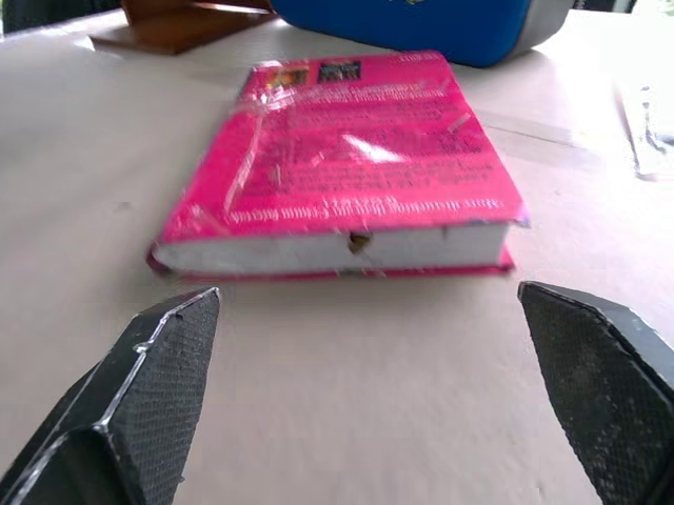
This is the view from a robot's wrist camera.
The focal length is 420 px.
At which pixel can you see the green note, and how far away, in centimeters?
I can't answer that: there isn't a green note in the photo.
Please tell me the depth of the spot at [250, 154] as seen from the camera. Answer in centimeters.
Somewhere near 20.9cm.
Report the point-to-point distance between the magenta-pink book at [348, 158] and the spot at [124, 332]. Answer in centimeters.
It comes to 14.3cm.
